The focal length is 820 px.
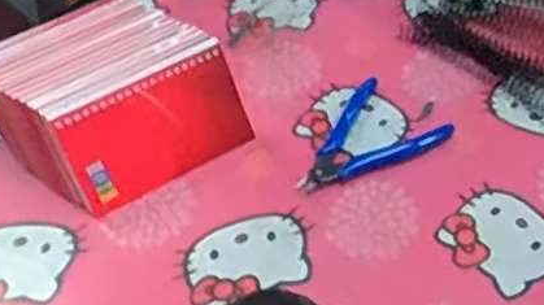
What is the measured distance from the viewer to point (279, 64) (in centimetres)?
69.6

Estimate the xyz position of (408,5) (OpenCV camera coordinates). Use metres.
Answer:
(0.123, -0.132, 0.734)

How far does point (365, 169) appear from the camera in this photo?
1.958ft

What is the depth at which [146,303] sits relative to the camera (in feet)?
1.792

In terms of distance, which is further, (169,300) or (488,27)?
(488,27)

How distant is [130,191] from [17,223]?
8.0 cm

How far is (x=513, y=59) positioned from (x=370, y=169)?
0.547 ft

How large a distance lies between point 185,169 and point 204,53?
88 millimetres

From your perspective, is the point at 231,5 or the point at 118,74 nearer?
the point at 118,74

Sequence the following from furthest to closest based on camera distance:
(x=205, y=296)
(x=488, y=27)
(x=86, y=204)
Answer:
(x=488, y=27) → (x=86, y=204) → (x=205, y=296)

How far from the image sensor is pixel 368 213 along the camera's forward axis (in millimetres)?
576

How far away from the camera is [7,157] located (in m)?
0.646

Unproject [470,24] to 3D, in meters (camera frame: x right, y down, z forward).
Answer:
(0.171, -0.111, 0.697)

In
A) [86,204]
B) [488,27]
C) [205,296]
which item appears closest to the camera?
[205,296]

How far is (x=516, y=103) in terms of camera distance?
0.632 m

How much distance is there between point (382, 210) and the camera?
0.576m

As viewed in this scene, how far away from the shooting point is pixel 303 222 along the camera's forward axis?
575 millimetres

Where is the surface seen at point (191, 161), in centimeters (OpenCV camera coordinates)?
(-5.9, 0.7, 62.3)

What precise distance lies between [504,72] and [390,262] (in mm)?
207

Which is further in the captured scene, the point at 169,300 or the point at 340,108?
the point at 340,108

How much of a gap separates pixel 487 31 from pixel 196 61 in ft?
0.833

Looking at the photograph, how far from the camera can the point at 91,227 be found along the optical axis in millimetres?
594
